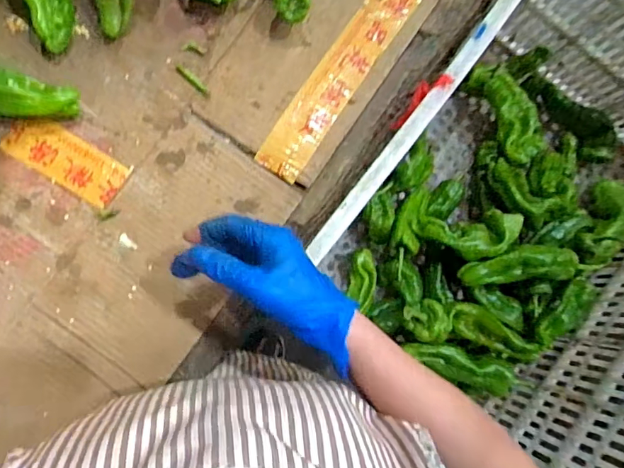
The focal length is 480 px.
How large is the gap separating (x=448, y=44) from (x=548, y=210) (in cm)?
39.3

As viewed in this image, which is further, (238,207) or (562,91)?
(562,91)

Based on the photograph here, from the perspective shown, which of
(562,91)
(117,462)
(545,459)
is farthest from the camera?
(562,91)

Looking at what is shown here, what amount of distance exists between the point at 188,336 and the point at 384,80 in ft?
1.12

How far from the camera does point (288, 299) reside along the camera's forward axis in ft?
1.11

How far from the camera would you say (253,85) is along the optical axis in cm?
51.0

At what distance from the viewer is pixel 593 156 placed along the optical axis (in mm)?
818

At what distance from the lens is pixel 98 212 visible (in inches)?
18.09

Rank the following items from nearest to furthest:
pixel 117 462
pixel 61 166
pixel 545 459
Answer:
pixel 117 462, pixel 61 166, pixel 545 459

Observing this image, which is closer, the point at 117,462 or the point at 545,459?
the point at 117,462

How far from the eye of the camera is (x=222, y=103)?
501 millimetres

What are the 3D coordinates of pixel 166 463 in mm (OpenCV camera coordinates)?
(-79, 125, 250)

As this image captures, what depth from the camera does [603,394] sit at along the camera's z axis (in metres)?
0.62

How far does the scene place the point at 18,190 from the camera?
44.9cm

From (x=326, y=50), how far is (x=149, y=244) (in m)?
0.28

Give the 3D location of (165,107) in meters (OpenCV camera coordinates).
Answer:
(-0.153, -0.131, 0.491)

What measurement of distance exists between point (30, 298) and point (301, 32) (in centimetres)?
39.0

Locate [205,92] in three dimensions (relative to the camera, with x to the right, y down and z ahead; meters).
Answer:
(-0.110, -0.145, 0.489)

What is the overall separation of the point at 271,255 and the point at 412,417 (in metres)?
0.16

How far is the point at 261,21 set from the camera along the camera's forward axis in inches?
20.67

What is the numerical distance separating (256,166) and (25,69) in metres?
0.26

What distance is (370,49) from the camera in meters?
0.53

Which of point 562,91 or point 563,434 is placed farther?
point 562,91
